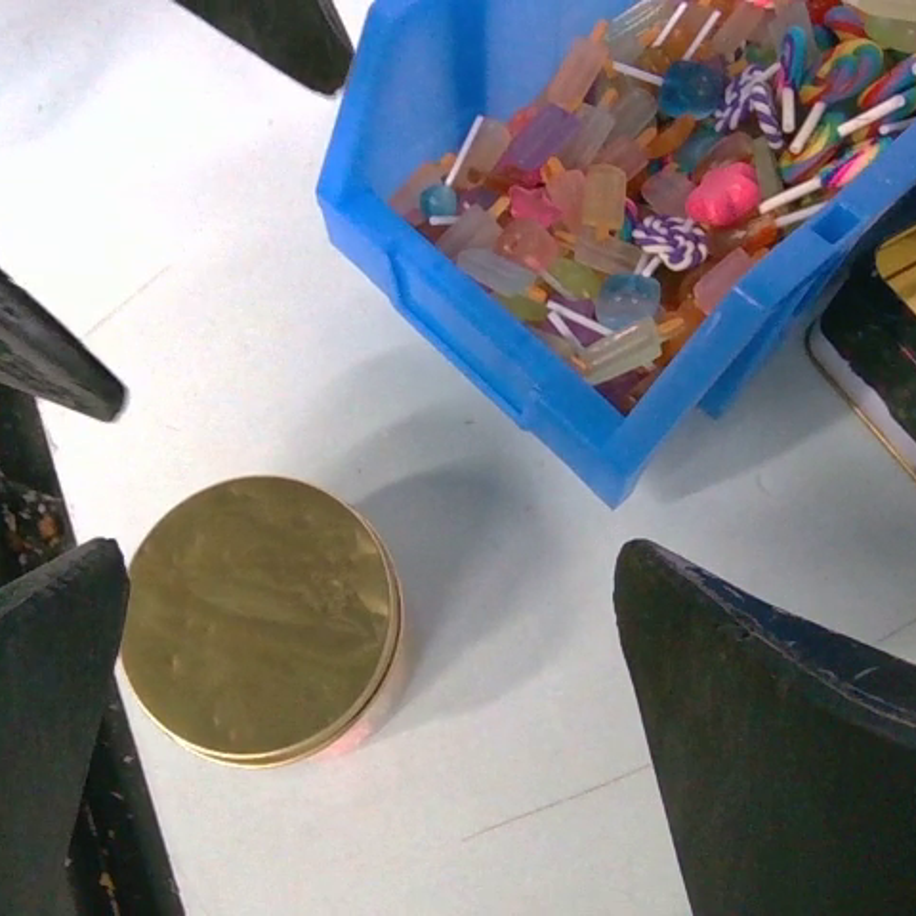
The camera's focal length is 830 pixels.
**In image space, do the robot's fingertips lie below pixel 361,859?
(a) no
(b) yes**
(a)

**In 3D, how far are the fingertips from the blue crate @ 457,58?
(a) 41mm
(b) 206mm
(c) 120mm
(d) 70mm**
(b)

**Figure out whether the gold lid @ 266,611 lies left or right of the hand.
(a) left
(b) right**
(a)

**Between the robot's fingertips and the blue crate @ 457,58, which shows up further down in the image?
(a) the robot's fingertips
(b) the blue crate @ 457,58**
(a)

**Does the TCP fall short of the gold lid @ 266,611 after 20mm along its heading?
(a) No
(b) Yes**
(b)

